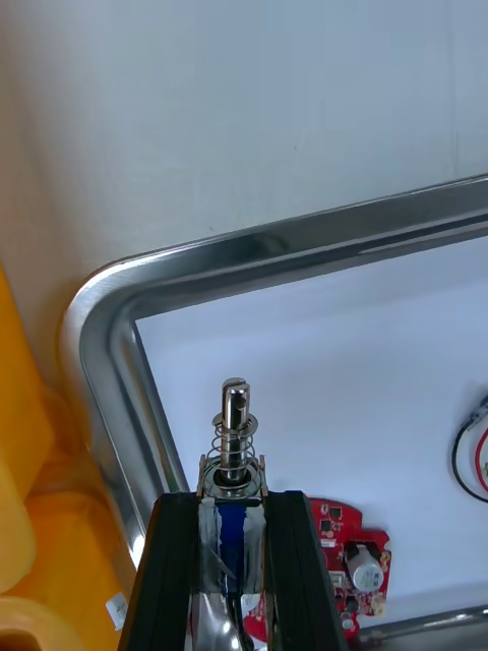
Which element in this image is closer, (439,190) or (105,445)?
(439,190)

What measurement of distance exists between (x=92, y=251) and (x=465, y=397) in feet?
0.630

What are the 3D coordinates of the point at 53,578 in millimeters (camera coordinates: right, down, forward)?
(-71, 103, 155)

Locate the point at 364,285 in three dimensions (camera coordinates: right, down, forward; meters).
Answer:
(0.059, -0.014, 0.182)

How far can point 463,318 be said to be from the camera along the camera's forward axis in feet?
0.614

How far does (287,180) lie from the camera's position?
0.561 ft

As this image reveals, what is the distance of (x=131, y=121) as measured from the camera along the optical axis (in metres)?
0.164

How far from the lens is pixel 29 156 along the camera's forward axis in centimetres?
16.6

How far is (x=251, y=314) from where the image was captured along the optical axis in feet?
0.601

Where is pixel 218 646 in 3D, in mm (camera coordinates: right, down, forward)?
(-9, 181, 216)

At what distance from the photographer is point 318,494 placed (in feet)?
0.687

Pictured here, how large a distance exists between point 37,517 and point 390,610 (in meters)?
0.205

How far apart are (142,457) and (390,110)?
187 mm

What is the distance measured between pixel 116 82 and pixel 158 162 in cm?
3.4

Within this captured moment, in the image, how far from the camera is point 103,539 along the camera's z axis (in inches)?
8.03

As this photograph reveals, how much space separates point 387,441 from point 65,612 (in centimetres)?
15.9

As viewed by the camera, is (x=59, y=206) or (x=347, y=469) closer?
(x=59, y=206)

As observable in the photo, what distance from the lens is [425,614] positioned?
0.761 feet

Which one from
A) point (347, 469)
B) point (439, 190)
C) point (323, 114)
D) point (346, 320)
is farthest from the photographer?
point (347, 469)

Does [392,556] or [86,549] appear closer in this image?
[86,549]

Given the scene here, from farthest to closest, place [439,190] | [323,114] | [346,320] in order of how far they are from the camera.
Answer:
[346,320] → [323,114] → [439,190]

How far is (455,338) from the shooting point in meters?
0.189

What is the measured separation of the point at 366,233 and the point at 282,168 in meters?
0.049
